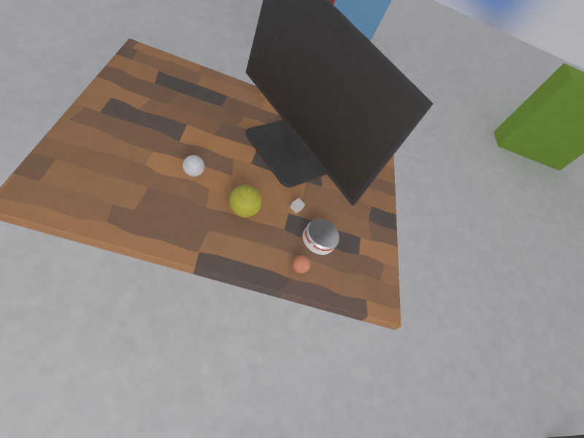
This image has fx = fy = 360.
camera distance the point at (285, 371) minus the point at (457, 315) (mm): -427
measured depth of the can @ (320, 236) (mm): 840
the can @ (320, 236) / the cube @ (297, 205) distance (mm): 103
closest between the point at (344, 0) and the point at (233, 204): point at (233, 204)
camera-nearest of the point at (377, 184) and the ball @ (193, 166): ball @ (193, 166)
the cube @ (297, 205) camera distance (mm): 886
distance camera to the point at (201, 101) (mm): 1017
